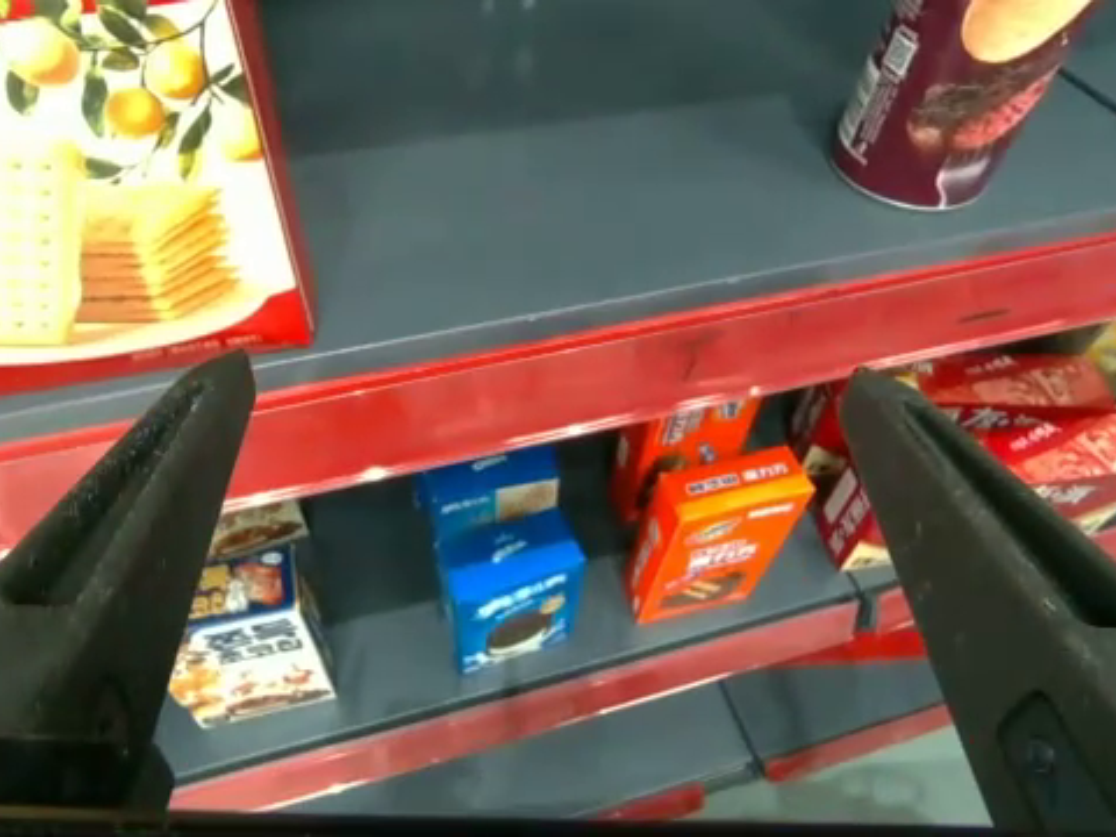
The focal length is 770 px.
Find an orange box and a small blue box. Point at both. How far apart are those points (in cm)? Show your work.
Orange box: pixel (726, 510), depth ≈ 52.1 cm
Small blue box: pixel (514, 561), depth ≈ 53.1 cm
Difference in the image plane ≈ 14.8 cm
Depth difference = 53.1 − 52.1 = 1.0 cm
Straight-line distance = √(difference in the image plane² + depth difference²) = √(14.8² + 1.0²) = 14.8 cm
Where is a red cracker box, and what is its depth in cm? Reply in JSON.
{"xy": [17, 229], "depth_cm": 21.3}
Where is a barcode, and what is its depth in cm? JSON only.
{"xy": [900, 45], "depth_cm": 28.6}
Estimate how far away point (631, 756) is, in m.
0.887
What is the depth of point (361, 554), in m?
0.667
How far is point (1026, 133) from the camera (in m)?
0.343
